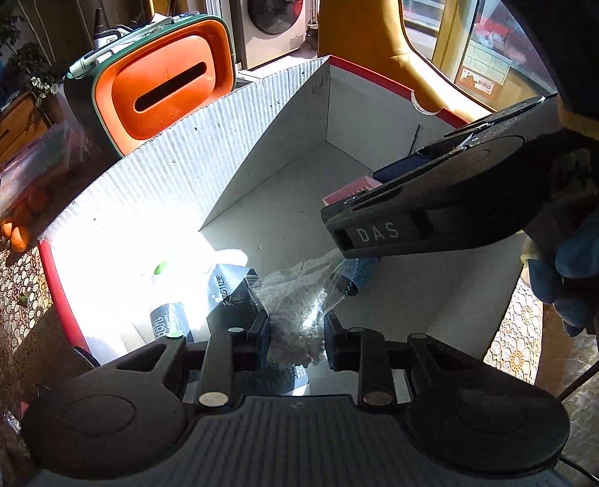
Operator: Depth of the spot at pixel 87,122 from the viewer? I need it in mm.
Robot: 228 mm or so.
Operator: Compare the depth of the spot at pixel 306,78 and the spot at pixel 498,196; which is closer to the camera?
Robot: The spot at pixel 498,196 is the nearer one.
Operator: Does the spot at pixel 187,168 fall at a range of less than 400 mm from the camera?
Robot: yes
